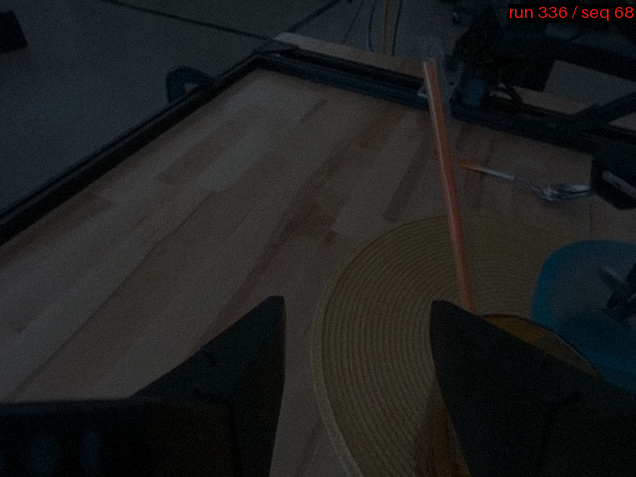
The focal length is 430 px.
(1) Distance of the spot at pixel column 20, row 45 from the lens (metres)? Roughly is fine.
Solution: 2.73 m
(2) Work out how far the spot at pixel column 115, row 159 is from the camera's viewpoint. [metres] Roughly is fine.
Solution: 0.52 m
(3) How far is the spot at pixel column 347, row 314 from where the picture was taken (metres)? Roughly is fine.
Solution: 0.38 m
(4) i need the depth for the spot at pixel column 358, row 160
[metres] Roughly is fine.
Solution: 0.56 m
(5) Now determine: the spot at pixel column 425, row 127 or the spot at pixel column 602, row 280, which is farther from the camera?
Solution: the spot at pixel column 425, row 127
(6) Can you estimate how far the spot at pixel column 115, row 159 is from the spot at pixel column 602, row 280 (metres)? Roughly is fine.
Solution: 0.52 m
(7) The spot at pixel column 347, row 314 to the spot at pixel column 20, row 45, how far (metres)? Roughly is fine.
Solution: 3.29 m
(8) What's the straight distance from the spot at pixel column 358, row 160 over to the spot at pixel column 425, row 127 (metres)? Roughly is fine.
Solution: 0.15 m
